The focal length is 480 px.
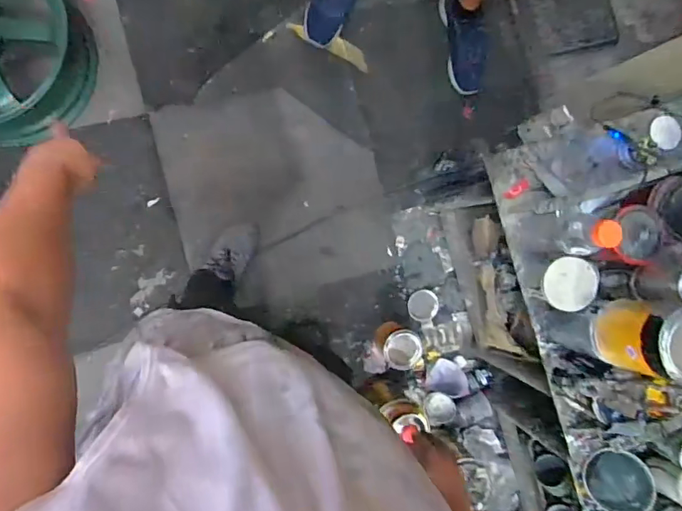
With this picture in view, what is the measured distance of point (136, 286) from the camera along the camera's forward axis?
54.76 inches

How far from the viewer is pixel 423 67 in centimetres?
152.7

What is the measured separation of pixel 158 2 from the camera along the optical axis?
1.30 metres

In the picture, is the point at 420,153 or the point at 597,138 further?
the point at 420,153

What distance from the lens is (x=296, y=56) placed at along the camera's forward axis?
1.47 m

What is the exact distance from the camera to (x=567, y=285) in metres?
0.84

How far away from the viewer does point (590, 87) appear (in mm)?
1342

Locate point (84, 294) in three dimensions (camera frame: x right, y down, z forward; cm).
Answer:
(-74.4, 11.2, 137.8)

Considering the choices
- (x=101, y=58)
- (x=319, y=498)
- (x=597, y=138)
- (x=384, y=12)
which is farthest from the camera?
(x=384, y=12)

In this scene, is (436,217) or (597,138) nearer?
(597,138)

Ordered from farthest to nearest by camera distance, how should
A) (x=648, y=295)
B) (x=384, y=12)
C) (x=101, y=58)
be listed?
(x=384, y=12) → (x=101, y=58) → (x=648, y=295)

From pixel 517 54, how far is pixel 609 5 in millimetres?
375

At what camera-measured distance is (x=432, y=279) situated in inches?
60.73

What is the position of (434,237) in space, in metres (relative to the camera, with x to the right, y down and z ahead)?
(0.292, -0.060, 1.505)

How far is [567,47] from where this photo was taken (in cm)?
171.4

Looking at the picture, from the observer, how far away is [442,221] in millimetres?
1431

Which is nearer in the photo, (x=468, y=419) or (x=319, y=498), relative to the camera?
(x=319, y=498)

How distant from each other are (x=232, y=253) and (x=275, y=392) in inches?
39.77

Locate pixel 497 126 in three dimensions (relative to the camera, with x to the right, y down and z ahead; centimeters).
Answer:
(53.1, -44.0, 162.4)

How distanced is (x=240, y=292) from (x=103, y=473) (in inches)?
45.91

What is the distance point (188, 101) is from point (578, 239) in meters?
1.13

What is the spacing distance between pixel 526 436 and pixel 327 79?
1.24 m

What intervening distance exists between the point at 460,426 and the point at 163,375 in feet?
4.72
